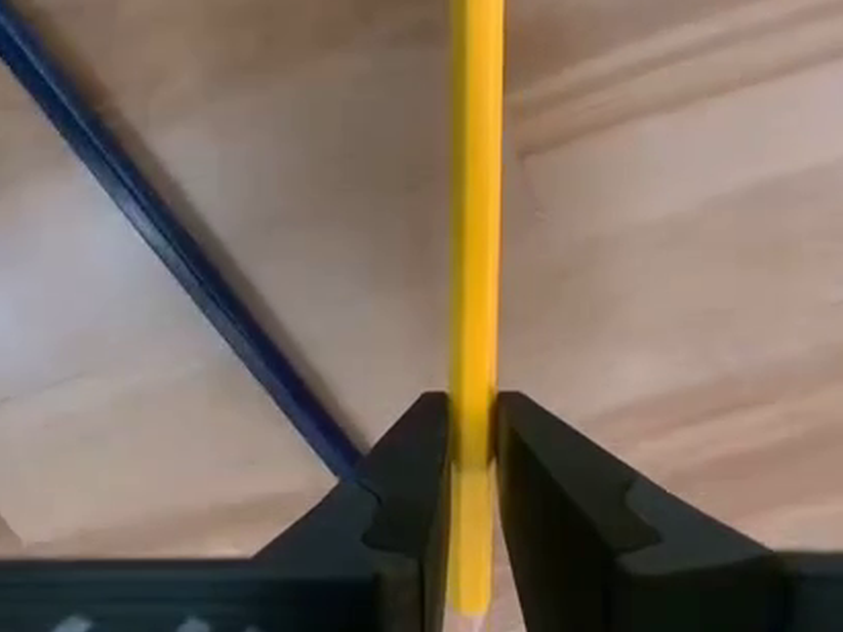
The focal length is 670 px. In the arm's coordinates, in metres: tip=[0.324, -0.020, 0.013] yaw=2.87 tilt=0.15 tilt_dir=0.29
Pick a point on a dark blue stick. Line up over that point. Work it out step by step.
Dark blue stick: at (50, 99)
Going straight down, the gripper lands at: (485, 350)
Gap right in the image ≈ -0.076 m
Gap up in the image ≈ 0.047 m
Image right, in the arm's axes = (cos(yaw), sin(yaw)) = (cos(2.87), sin(2.87)) = (-0.963, 0.268)
Image up, in the arm's axes = (-sin(yaw), cos(yaw)) = (-0.268, -0.963)
Move = gap right · image right + gap up · image up = -0.076 · (-0.963, 0.268) + 0.047 · (-0.268, -0.963) = (0.061, -0.066) m
Goal = tip + move = (0.324, -0.020) + (0.061, -0.066) = (0.385, -0.086) m
Distance to move = √(0.061² + (-0.066)²) = 0.090 m
Already lined up (within 0.02 m)? 0.090 ≥ 0.02, so no
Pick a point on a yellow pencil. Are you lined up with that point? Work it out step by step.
Yellow pencil: at (474, 468)
Going straight down, the gripper lands at: (485, 350)
Gap right in the image ≈ 0.000 m
Gap up in the image ≈ -0.003 m
Image right, in the arm's axes = (cos(yaw), sin(yaw)) = (cos(2.87), sin(2.87)) = (-0.963, 0.268)
Image up, in the arm's axes = (-sin(yaw), cos(yaw)) = (-0.268, -0.963)
Move = gap right · image right + gap up · image up = 0.000 · (-0.963, 0.268) + (-0.003) · (-0.268, -0.963) = (0.001, 0.003) m
Goal = tip + move = (0.324, -0.020) + (0.001, 0.003) = (0.325, -0.017) m
Distance to move = √(0.001² + 0.003²) = 0.003 m
Lined up (within 0.02 m)? 0.003 < 0.02, so yes
